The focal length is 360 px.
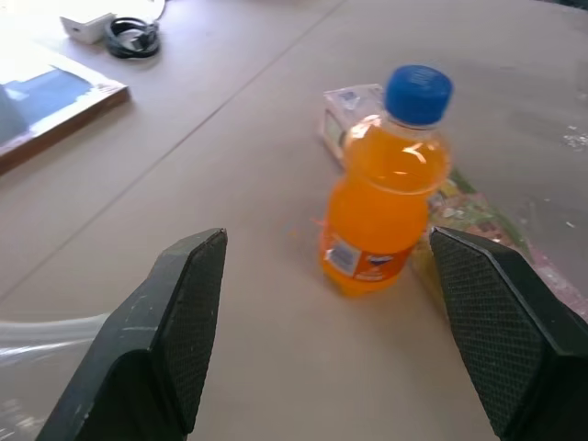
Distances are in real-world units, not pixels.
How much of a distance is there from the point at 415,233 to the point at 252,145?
0.615 ft

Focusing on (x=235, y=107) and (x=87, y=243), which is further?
(x=235, y=107)

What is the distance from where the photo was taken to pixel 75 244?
260 mm

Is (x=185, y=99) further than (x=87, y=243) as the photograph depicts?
Yes

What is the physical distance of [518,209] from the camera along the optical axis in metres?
0.307

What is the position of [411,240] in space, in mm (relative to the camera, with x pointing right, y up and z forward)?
(66, -10, 204)

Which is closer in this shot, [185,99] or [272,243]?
[272,243]

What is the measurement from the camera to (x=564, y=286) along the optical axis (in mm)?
214

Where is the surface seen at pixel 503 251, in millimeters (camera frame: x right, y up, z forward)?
(44, -6, 76)

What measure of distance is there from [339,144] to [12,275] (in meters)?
0.263

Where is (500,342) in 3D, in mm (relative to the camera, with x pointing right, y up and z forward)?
(40, -23, 69)

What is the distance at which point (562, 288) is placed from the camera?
21.3cm

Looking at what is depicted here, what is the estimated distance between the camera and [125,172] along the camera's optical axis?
12.07 inches

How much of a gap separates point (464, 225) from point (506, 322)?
7.01 inches

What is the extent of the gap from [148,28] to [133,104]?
0.439ft

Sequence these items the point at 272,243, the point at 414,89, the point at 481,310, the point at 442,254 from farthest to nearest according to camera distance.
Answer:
the point at 272,243 → the point at 414,89 → the point at 442,254 → the point at 481,310

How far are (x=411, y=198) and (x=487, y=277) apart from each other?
10.9 cm

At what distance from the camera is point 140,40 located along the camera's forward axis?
1.378 feet

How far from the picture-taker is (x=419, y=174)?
0.170 meters

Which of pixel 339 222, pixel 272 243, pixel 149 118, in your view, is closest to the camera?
pixel 339 222

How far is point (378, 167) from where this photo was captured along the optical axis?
0.173 metres

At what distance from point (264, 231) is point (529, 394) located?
0.222 meters

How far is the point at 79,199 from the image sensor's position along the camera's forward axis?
0.285 meters
